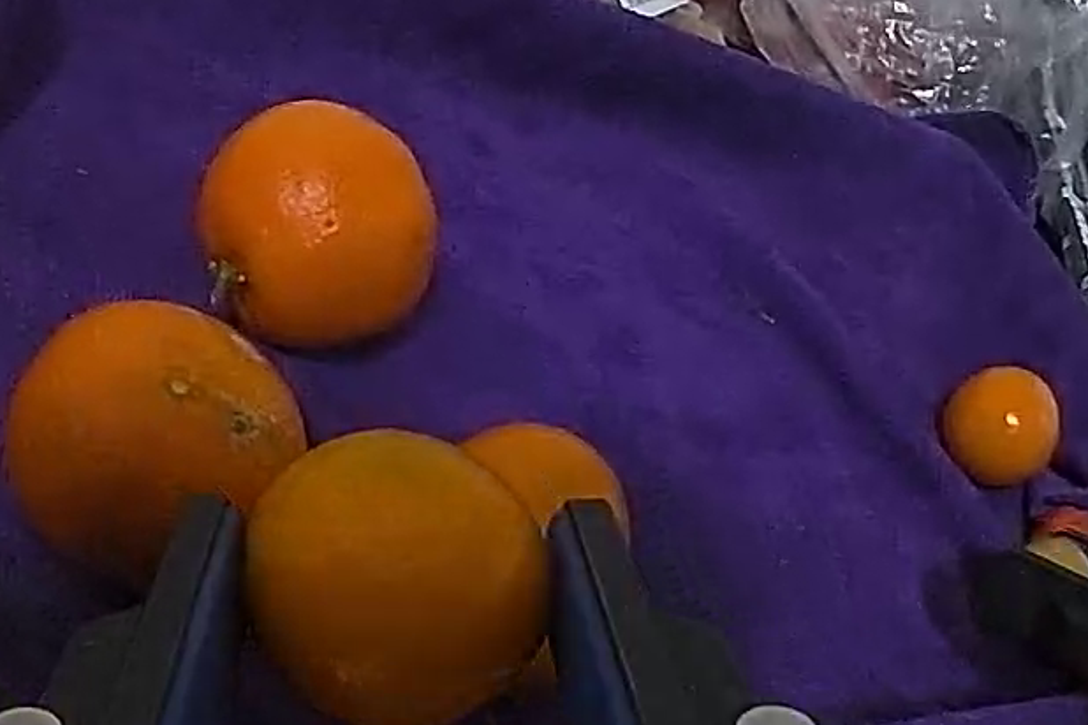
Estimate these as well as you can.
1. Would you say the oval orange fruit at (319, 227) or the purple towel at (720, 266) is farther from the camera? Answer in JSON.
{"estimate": "purple towel"}
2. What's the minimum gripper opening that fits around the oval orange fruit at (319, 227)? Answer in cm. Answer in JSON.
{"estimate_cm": 3.8}
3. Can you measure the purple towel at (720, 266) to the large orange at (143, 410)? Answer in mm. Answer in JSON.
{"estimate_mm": 182}
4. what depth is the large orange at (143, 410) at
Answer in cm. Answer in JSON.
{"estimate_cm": 13.3}
